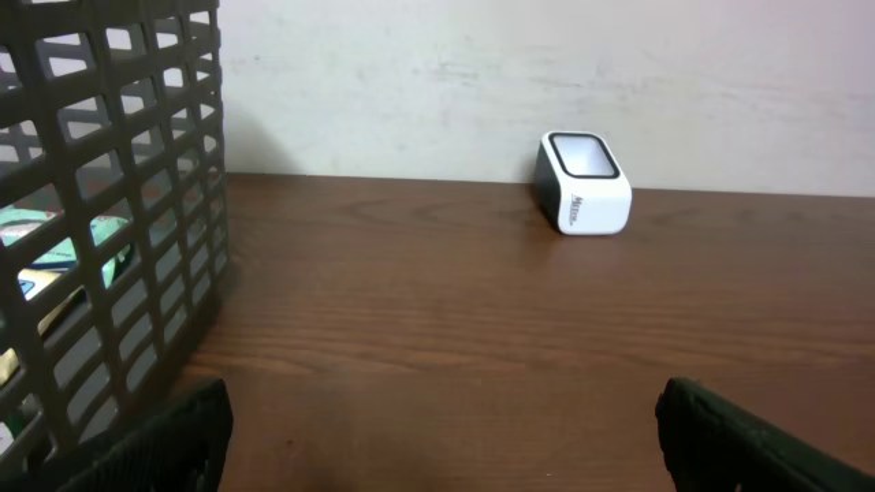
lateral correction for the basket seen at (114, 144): left
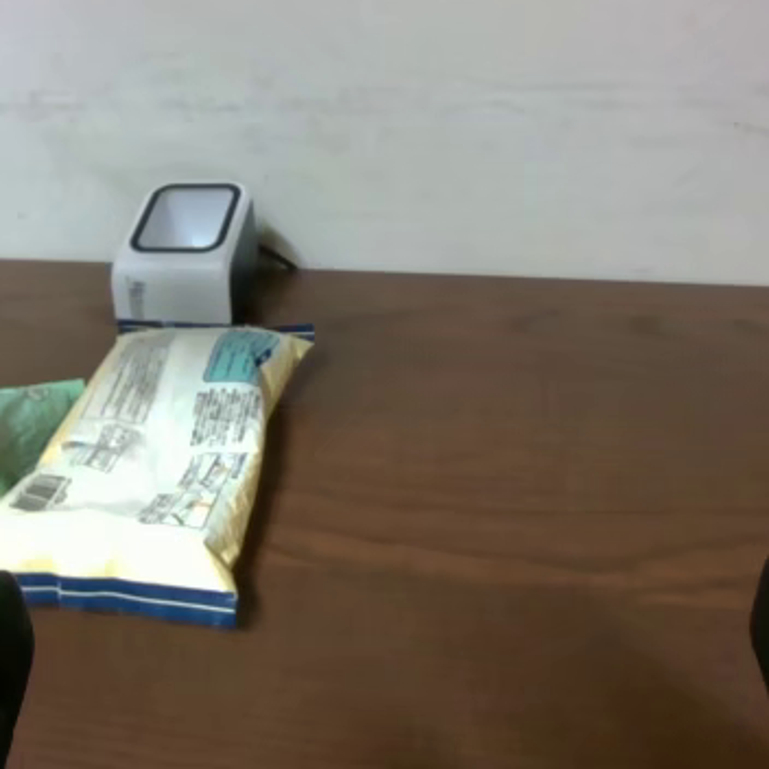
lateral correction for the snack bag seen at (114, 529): left
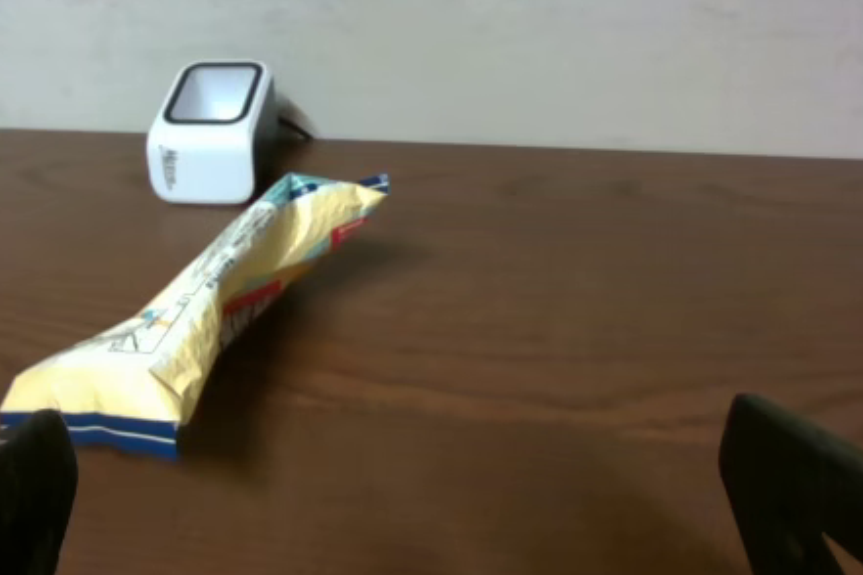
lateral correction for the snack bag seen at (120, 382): left
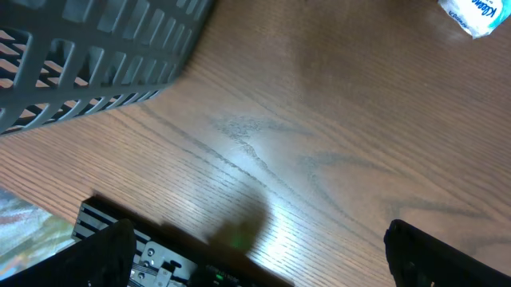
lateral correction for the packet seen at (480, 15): right
